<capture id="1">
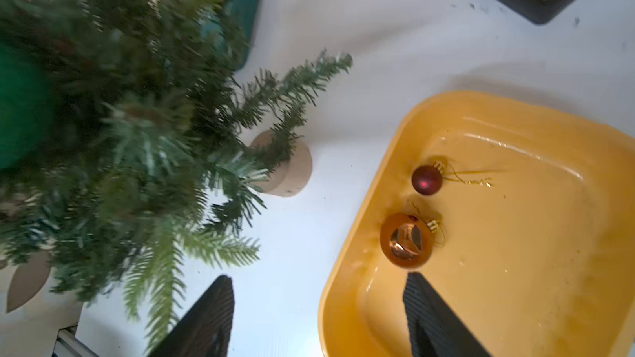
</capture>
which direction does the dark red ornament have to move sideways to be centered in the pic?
left
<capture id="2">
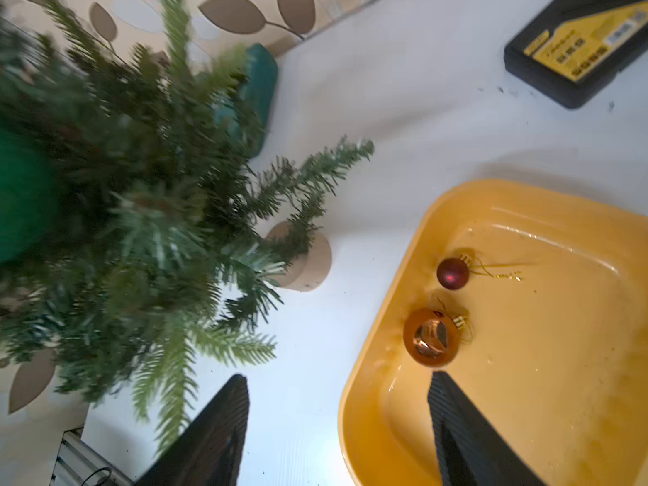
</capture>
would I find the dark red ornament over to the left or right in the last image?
right
